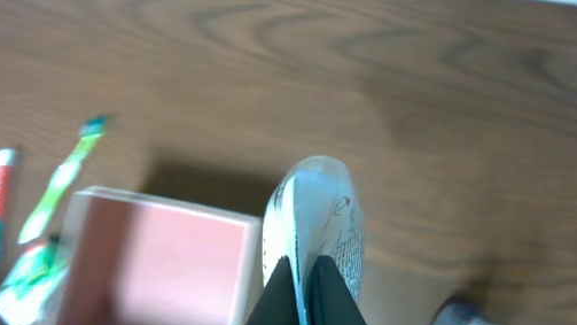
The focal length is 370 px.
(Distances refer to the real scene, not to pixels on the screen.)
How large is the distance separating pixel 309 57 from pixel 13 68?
17.47 inches

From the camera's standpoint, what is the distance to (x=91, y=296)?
0.435 metres

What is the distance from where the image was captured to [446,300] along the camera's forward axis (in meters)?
0.396

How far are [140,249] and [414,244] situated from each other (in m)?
0.331

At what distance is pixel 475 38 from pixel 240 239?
1.222 ft

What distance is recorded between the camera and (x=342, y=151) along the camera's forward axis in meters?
0.444

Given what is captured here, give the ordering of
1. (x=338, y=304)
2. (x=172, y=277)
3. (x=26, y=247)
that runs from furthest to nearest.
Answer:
1. (x=26, y=247)
2. (x=172, y=277)
3. (x=338, y=304)

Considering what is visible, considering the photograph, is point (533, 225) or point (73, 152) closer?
point (533, 225)

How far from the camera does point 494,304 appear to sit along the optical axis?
38.5 cm

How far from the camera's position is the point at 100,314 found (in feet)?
1.490

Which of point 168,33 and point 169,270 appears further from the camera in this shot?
point 168,33

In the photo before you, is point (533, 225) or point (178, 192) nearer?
point (533, 225)

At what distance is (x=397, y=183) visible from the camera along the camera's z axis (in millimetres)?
426

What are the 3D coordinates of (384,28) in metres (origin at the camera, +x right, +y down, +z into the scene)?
(0.122, -0.169, 0.458)

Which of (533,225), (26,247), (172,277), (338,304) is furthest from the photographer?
(26,247)

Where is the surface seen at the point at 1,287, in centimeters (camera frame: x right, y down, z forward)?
(-37.3, 16.3, 50.4)

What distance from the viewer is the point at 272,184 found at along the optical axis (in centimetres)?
45.5

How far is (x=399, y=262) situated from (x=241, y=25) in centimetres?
36.0

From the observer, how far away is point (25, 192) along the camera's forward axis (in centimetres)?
52.1

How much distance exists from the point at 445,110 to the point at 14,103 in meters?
0.595

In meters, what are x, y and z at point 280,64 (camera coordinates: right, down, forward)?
(-0.010, -0.126, 0.478)

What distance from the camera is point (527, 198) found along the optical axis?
1.296ft

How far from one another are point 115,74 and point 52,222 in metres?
0.215
